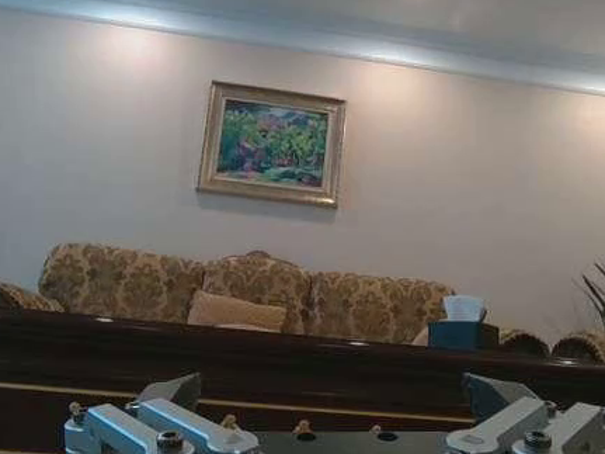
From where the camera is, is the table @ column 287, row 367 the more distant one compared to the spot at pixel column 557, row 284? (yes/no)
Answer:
No.
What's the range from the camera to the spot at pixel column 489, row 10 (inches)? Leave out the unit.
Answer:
126.9
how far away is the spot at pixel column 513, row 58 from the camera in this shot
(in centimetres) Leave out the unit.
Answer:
352.3
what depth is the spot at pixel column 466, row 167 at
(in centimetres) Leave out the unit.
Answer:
330.9
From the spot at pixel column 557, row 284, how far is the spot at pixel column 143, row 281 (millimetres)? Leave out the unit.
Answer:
2325
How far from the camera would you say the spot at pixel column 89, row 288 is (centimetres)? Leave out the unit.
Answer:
256.3
